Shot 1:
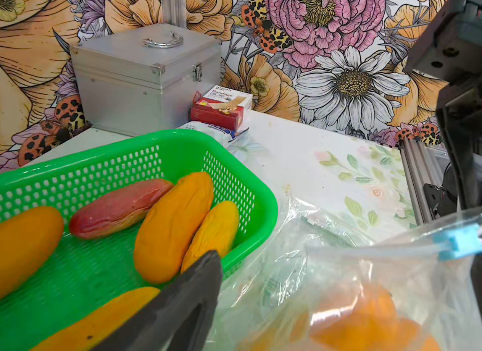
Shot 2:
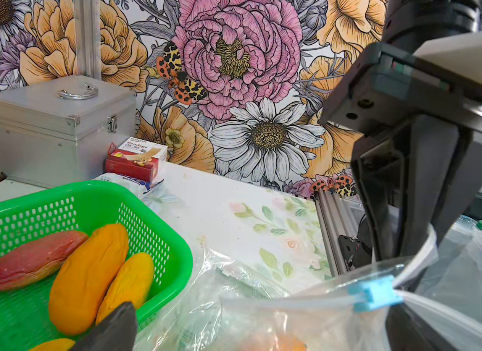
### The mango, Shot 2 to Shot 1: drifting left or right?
right

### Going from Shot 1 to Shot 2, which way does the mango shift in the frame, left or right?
left

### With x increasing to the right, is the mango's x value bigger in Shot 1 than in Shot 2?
yes

